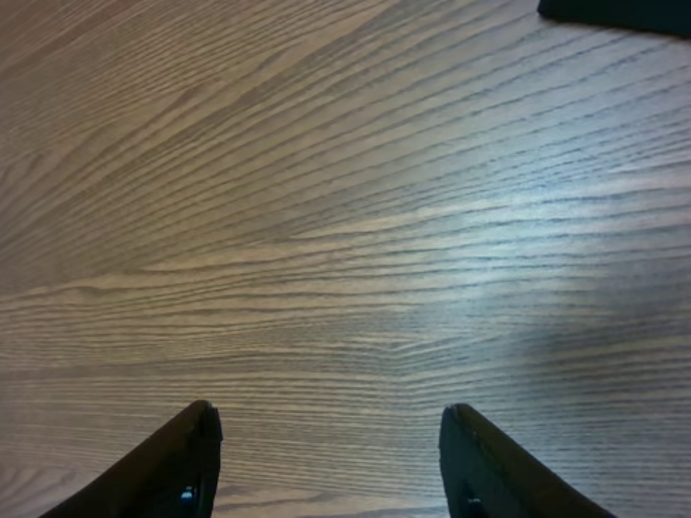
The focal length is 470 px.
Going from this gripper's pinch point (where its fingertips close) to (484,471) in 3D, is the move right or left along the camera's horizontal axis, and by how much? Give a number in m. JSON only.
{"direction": "right", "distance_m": 0.025}

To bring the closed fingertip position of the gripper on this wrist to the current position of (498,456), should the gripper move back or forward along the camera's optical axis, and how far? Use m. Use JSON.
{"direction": "back", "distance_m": 0.026}

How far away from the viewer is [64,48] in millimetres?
386

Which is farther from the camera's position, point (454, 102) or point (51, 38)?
point (51, 38)

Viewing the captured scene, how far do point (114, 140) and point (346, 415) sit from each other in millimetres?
275

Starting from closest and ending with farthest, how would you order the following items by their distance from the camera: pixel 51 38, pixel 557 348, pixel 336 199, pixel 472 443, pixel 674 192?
pixel 472 443
pixel 674 192
pixel 557 348
pixel 336 199
pixel 51 38

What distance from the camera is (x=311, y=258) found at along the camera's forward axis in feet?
0.956

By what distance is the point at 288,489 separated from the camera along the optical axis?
30.4 cm

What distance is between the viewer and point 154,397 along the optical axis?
0.353m

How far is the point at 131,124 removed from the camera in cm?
35.4

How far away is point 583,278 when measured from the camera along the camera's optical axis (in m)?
0.230

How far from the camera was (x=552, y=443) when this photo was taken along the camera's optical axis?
0.780 feet

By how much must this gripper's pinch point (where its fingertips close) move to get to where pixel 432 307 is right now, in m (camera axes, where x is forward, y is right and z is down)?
(0.166, 0.052, -0.008)

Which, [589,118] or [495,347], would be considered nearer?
[589,118]

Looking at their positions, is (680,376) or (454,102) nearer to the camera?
(680,376)

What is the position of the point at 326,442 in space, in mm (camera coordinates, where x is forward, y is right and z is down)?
(292, -12, 115)

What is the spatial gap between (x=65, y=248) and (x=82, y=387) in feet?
0.395

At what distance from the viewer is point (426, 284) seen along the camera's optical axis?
26.2 centimetres

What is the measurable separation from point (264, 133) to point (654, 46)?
0.213m

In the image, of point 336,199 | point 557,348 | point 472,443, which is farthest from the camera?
point 336,199

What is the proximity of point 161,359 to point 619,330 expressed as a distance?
0.298m

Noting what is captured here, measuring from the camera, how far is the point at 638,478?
0.223 meters

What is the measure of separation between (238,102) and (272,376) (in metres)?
0.184

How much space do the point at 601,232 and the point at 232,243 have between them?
8.62 inches

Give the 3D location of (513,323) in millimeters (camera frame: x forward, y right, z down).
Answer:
(244, 86, 33)

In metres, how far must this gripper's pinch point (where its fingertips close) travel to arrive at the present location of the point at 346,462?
0.212

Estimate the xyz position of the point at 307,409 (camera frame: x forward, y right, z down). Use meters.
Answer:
(0.296, -0.025, 0.096)
